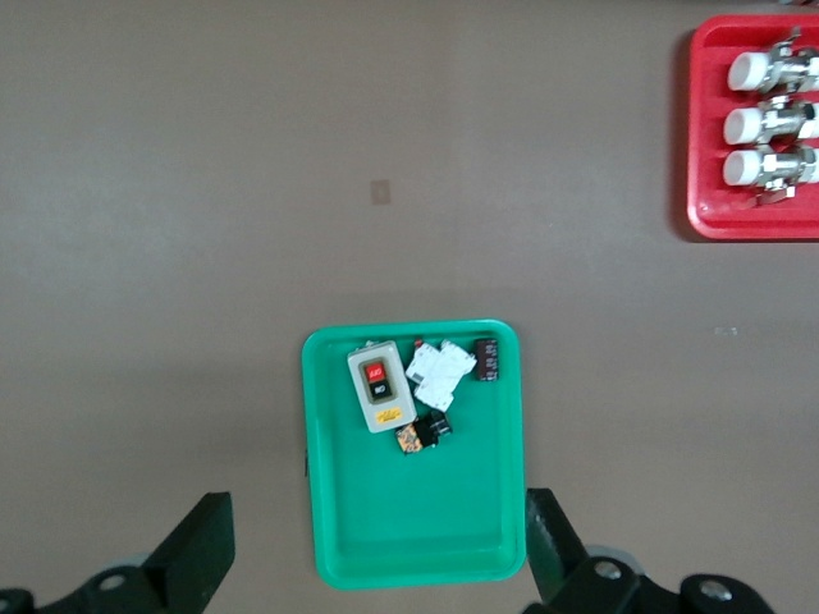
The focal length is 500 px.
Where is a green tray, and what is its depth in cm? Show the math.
Position in the image: (430, 517)
Opposite edges: (409, 322), (423, 584)
Apparent size = sqrt((423 - 409)^2 + (584 - 322)^2) = 262 px
Real size ≈ 32.8 cm
Depth = focal length * real size / apparent size = 500 * 32.8 / 262 = 62.6 cm
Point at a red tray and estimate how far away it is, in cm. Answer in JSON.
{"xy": [721, 214], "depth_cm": 62.4}
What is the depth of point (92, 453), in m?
0.629
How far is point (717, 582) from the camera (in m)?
0.096
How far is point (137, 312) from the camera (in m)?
0.618
